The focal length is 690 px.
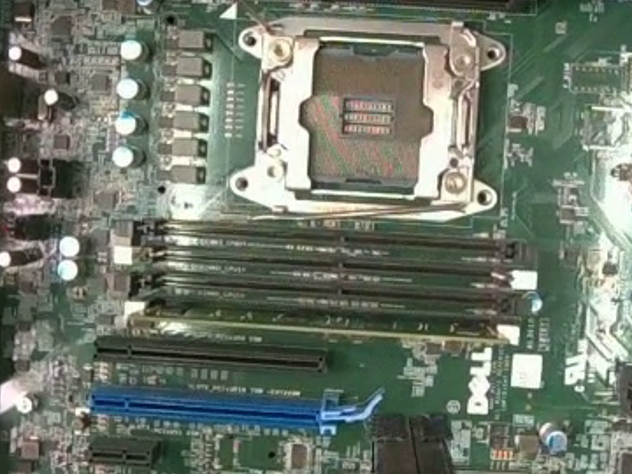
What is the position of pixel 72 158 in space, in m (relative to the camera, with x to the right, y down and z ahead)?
(-0.096, -0.031, 0.280)

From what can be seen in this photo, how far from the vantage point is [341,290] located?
10.64 inches

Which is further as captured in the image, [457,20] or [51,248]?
[51,248]

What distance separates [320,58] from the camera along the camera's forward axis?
0.869ft

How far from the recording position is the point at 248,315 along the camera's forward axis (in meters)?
0.271

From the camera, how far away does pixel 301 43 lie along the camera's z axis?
26.4cm

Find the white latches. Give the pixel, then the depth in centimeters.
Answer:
(524, 280), 24.8 centimeters

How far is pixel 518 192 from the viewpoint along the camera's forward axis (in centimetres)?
26.3

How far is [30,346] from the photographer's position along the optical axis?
287 millimetres

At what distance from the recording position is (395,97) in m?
0.263

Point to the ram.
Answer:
(341, 322)

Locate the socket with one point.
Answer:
(366, 118)

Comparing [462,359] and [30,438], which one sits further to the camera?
[30,438]

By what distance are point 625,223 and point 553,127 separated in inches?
1.84

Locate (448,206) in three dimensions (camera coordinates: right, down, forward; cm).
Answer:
(5.1, -1.2, 26.3)

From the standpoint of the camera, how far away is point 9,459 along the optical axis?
291mm

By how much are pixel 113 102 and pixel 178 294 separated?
79 millimetres

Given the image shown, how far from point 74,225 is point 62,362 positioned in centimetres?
5.5

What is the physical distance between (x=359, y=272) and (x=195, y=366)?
7.4 centimetres
